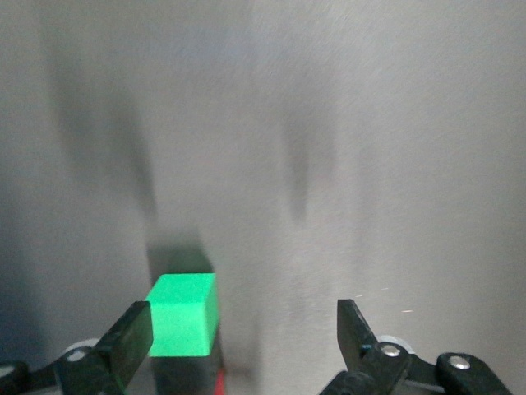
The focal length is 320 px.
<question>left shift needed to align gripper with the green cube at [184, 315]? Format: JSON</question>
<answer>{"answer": true}</answer>
